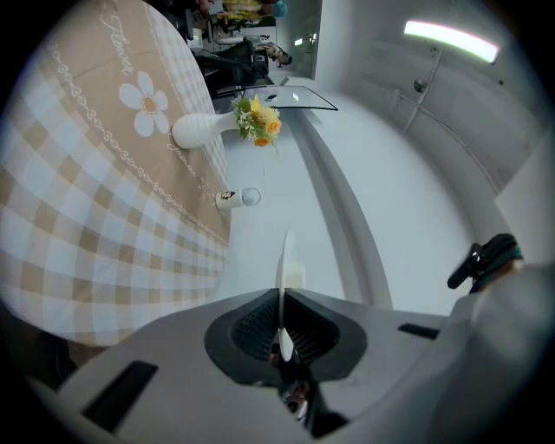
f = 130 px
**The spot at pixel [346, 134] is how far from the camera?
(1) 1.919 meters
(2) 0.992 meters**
2

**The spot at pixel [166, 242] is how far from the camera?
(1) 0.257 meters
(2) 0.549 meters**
1

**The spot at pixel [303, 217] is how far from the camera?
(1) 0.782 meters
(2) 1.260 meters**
1

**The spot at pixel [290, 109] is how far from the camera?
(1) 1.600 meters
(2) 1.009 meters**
1

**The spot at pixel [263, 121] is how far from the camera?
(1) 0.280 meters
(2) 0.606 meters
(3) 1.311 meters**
1

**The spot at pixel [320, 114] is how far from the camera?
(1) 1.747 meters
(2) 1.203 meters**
2

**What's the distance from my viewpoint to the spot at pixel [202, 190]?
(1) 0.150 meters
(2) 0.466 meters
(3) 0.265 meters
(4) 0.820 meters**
2

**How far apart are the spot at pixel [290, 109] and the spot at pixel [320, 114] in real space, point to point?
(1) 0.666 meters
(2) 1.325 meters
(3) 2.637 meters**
1

